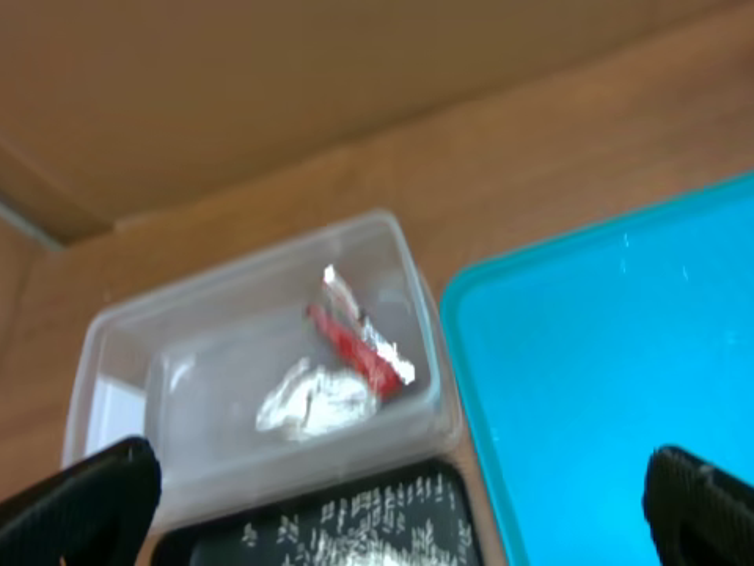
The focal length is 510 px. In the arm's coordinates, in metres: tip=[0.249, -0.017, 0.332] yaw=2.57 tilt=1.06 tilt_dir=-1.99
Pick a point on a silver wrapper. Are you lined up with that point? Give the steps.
Silver wrapper: pixel (336, 291)
Spot straight below the gripper: below the image
Gap right in the image ≈ -0.137 m
Gap up in the image ≈ 0.233 m
Image right, in the arm's axes = (cos(yaw), sin(yaw)) = (cos(2.57), sin(2.57)) = (-0.841, 0.541)
Image up, in the arm's axes = (-sin(yaw), cos(yaw)) = (-0.541, -0.841)
Move = gap right · image right + gap up · image up = -0.137 · (-0.841, 0.541) + 0.233 · (-0.541, -0.841) = (-0.011, -0.270) m
Target = tip + move = (0.249, -0.017) + (-0.011, -0.270) = (0.238, -0.287) m
Length of the move = √((-0.011)² + (-0.270)²) = 0.270 m
Lined up (within 0.02 m)? 0.270 ≥ 0.02, so no
